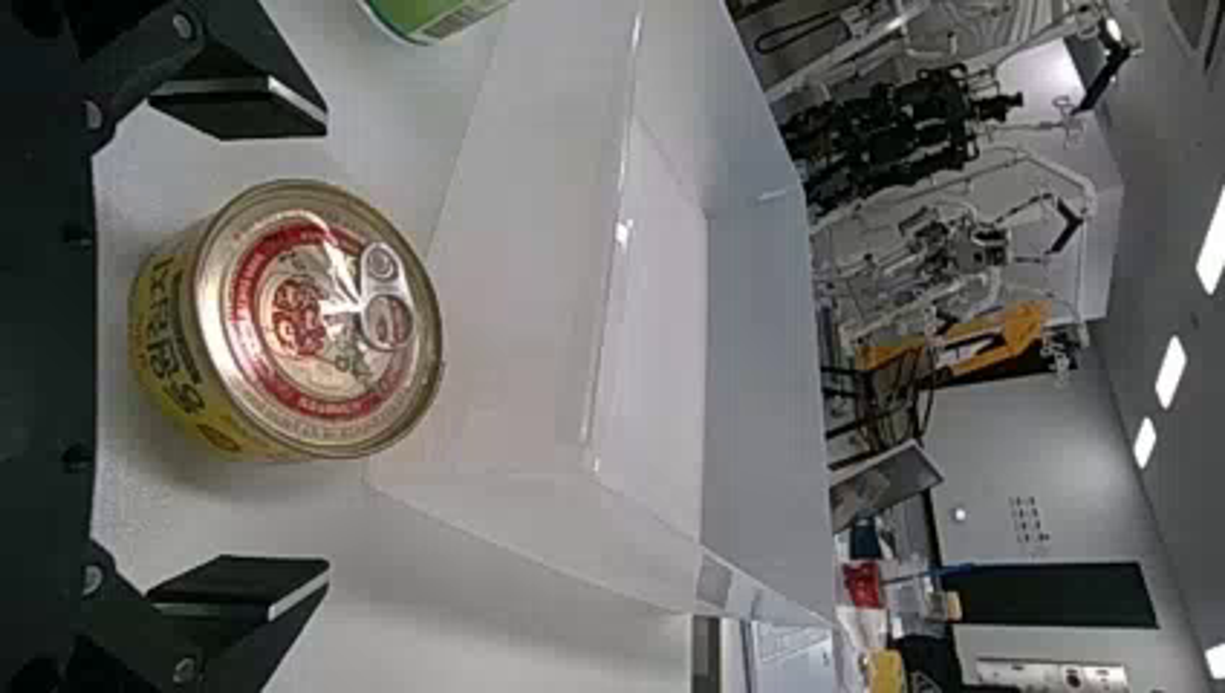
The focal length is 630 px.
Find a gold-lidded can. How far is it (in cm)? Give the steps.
Location: (287, 339)
Opposite edges: (286, 183), (286, 460)
Apparent size = 460 − 183 = 277 px
Physical size ≈ 7.2 cm
Depth = focal length × physical size ÷ apparent size = 630 × 7.2 ÷ 277 = 16.4 cm
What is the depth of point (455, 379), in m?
0.196
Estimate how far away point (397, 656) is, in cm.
20.1
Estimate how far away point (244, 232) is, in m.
0.152
